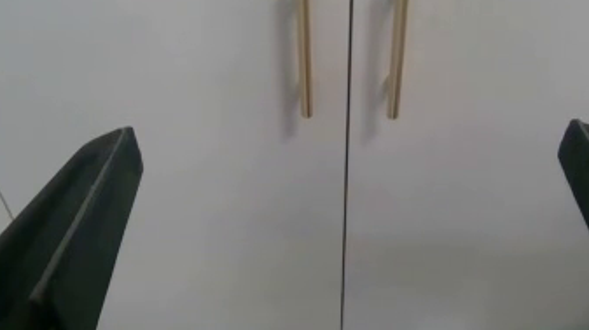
### The cupboard doors near (x=191, y=110) is how far from the camera? (Unit: m)
It's roughly 0.572 m from the lens.

### Pick the farther one: the spot at (x=151, y=250) or the spot at (x=53, y=93).
It's the spot at (x=151, y=250).

### Tell me the depth offset from the spot at (x=110, y=9) to the spot at (x=306, y=203). (Unit: m)
0.157 m.

### Say the depth of the spot at (x=423, y=103). (Unit: m)
0.554 m or so.

### What depth would a depth sensor at the camera report for the spot at (x=409, y=165)? (Unit: m)
That's 0.610 m.

